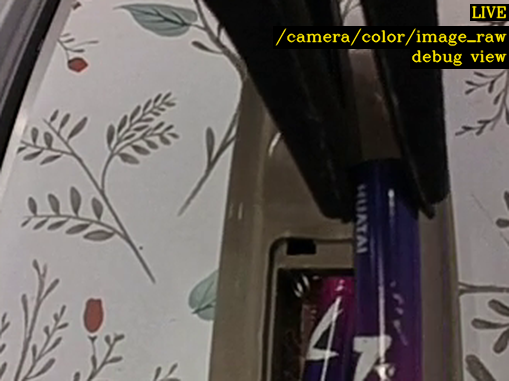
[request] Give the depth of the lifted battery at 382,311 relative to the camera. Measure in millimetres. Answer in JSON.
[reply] {"estimate_mm": 68}
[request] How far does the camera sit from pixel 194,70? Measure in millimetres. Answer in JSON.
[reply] {"estimate_mm": 157}
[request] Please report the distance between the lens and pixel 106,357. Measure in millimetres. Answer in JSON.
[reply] {"estimate_mm": 116}
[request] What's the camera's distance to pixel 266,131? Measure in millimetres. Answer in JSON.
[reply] {"estimate_mm": 110}
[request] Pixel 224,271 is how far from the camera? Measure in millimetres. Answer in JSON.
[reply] {"estimate_mm": 100}
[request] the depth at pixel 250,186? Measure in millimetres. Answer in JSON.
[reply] {"estimate_mm": 105}
